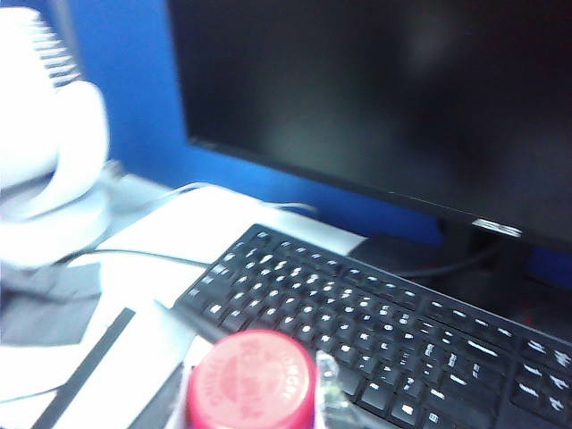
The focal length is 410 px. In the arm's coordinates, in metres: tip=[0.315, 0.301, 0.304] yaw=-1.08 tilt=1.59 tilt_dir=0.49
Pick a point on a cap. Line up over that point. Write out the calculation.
Cap: at (251, 379)
Where the gripper would land: (253, 371)
Error right in the image ≈ 0.001 m
Error up in the image ≈ -0.007 m
Image right, in the arm's axes = (cos(yaw), sin(yaw)) = (cos(-1.08), sin(-1.08)) = (0.471, -0.882)
Image up, in the arm's axes = (-sin(yaw), cos(yaw)) = (0.882, 0.471)
Move = error right × image right + error up × image up = 0.001 × (0.471, -0.882) + (-0.007) × (0.882, 0.471) = (-0.006, -0.004) m
Target = tip + move = (0.315, 0.301) + (-0.006, -0.004) = (0.309, 0.297) m
Distance to move = √((-0.006)² + (-0.004)²) = 0.007 m
Already lined up (within 0.02 m)? 0.007 < 0.02, so yes
